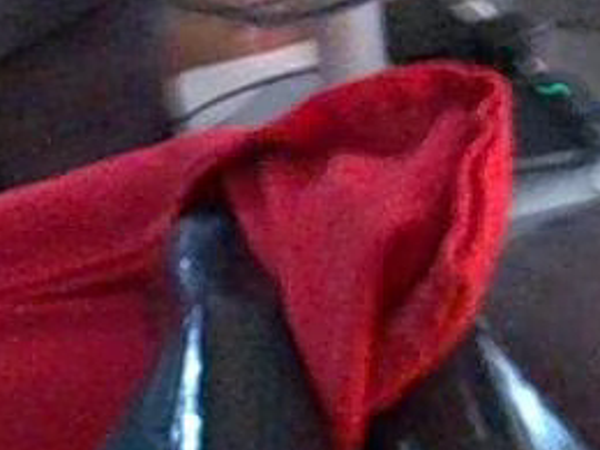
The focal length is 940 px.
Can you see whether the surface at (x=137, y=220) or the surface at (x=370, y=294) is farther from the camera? the surface at (x=137, y=220)
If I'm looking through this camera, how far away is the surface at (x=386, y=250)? about 6.8cm
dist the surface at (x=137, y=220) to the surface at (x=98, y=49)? about 83.1cm
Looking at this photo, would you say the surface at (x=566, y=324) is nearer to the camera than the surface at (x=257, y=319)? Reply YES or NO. NO
